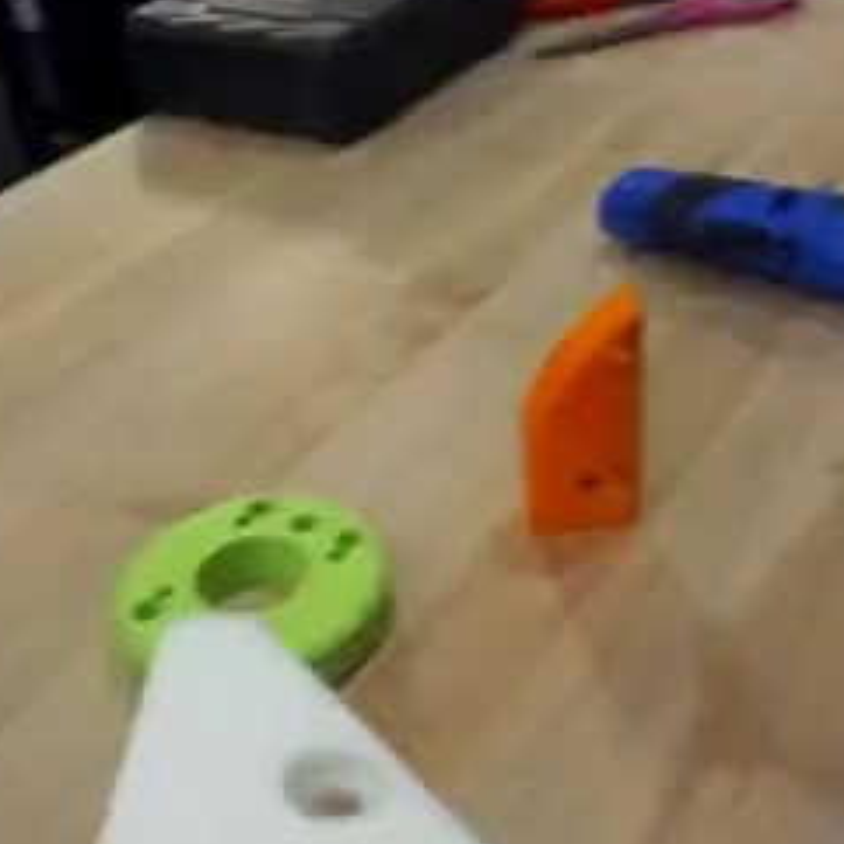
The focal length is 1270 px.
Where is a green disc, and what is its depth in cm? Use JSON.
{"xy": [278, 555], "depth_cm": 43.6}
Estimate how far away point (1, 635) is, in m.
0.433
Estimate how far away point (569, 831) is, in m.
0.355
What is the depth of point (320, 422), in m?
0.522
